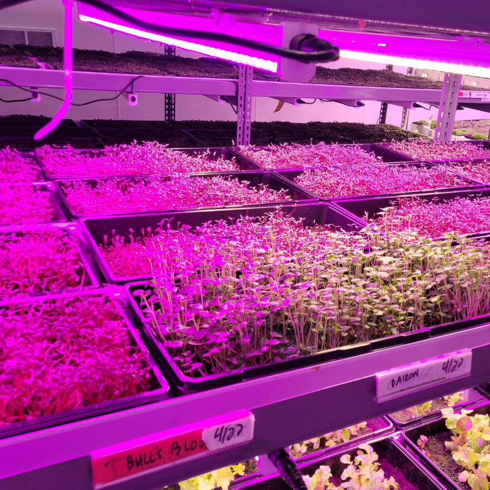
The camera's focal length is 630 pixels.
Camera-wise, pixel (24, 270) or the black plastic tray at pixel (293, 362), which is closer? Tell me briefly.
The black plastic tray at pixel (293, 362) sits closer.
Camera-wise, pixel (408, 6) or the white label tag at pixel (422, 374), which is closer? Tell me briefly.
Pixel (408, 6) sits closer.
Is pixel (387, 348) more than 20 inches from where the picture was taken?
Yep
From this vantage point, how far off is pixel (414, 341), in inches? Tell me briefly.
Somewhere near 36.0 inches.
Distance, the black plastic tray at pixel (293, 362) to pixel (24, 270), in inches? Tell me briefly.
Approximately 19.0 inches.
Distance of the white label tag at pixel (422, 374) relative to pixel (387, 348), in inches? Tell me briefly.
About 2.4 inches, straight-line.
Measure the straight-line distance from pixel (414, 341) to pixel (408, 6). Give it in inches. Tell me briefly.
Around 18.3 inches, point to point.
